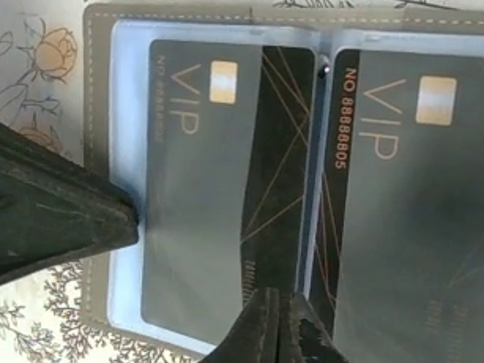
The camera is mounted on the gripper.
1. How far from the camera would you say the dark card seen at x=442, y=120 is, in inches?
~6.3 in.
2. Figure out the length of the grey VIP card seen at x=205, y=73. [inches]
~3.3 in.
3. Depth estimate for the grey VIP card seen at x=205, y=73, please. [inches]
~7.3 in.
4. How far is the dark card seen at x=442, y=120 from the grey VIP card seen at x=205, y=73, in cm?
~6.6 cm.
